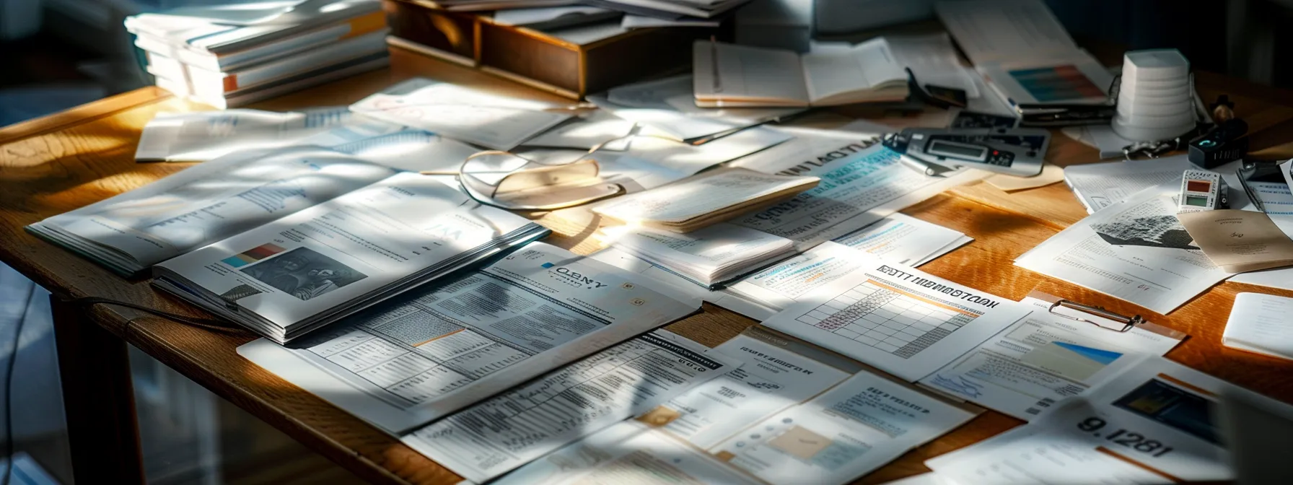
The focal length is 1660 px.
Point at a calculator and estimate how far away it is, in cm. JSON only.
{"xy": [975, 148], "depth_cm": 161.8}
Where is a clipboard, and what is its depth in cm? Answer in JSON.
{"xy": [1103, 317], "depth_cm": 128.7}
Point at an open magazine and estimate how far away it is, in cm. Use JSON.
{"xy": [288, 237], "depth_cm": 141.7}
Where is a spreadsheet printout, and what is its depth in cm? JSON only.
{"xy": [896, 317], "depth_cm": 129.8}
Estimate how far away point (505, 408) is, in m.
1.19
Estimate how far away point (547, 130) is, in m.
1.72
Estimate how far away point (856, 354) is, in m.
1.24
